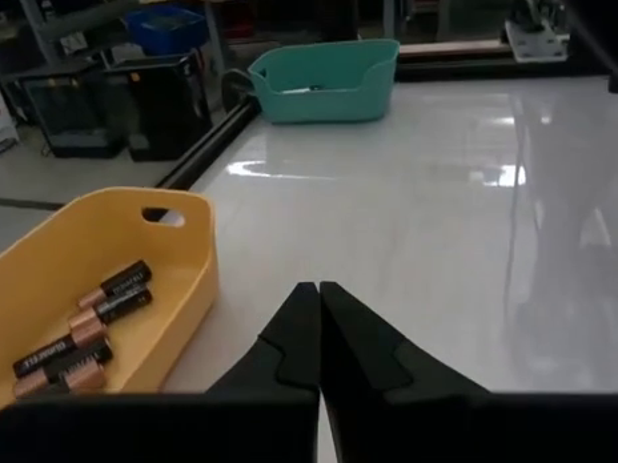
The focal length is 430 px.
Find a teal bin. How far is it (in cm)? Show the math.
Position in the image: (317, 95)
Edge pixels: (255, 88), (393, 78)
Size in the image = sqrt((393 - 255)**2 + (88 - 78)**2) = 138 px
Actual size ~ 14.4 cm
Distance = focal length * actual size / size in the image = 430 * 14.4 / 138 = 44.9 cm
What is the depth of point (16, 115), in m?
3.285
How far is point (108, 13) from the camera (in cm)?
329.0
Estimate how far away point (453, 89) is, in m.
0.485
